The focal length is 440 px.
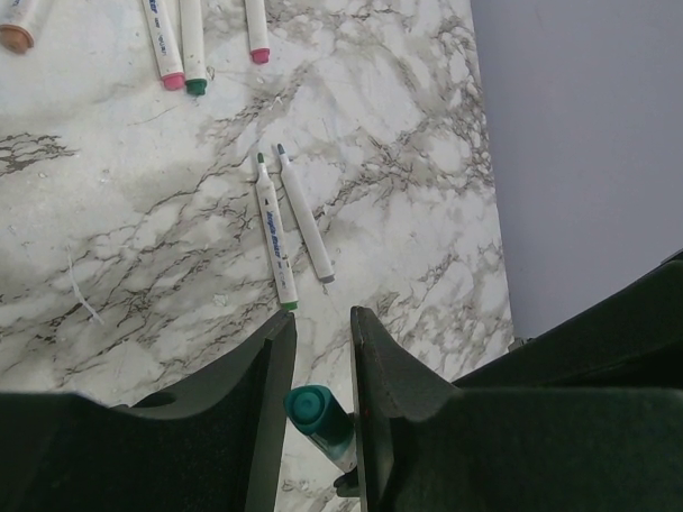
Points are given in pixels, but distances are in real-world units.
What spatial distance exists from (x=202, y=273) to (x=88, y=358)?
79 mm

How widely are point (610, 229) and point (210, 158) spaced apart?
55.7 cm

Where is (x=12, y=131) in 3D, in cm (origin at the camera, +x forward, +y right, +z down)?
(20.0, -15.0, -5.6)

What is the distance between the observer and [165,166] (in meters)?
0.256

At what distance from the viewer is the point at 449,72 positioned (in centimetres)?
54.4

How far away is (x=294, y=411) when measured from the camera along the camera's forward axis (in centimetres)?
11.1

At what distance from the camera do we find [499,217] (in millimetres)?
684

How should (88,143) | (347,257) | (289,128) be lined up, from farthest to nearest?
(347,257)
(289,128)
(88,143)

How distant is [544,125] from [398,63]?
0.916 ft

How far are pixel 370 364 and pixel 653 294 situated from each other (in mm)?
87

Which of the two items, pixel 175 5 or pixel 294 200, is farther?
pixel 294 200

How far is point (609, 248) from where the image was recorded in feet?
1.995

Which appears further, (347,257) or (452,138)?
(452,138)

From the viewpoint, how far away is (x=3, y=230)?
0.642 ft

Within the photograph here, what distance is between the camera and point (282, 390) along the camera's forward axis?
0.118 metres

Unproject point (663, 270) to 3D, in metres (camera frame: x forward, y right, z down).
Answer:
(0.122, 0.090, 0.004)

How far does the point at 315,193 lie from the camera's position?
0.352 m

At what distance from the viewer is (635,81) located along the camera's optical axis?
54.3 centimetres

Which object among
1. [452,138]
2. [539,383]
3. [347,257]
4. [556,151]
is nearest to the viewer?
[539,383]

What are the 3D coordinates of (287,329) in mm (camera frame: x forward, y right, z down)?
(129, -16, 22)

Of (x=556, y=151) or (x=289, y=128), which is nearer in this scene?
(x=289, y=128)

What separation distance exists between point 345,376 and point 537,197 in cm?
43.6

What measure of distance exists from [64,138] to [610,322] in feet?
0.803
